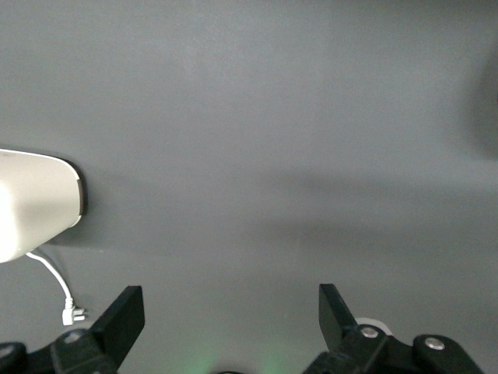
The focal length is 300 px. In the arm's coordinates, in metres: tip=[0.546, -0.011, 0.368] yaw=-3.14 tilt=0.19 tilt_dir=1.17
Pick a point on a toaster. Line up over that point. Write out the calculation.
Toaster: pixel (35, 204)
Going straight down, the gripper lands at: (261, 169)
Gap right in the picture ≈ -0.321 m
Gap up in the picture ≈ -0.023 m
Picture right, in the arm's axes = (cos(yaw), sin(yaw)) = (cos(-3.14), sin(-3.14)) = (-1.000, -0.002)
Picture up, in the arm's axes = (-sin(yaw), cos(yaw)) = (0.002, -1.000)
Move = gap right × picture right + gap up × picture up = -0.321 × (-1.000, -0.002) + (-0.023) × (0.002, -1.000) = (0.321, 0.024) m
Goal = tip + move = (0.546, -0.011) + (0.321, 0.024) = (0.867, 0.013) m
Length of the move = √(0.321² + 0.024²) = 0.322 m
Lined up to begin with (within 0.02 m)? 0.322 ≥ 0.02, so no
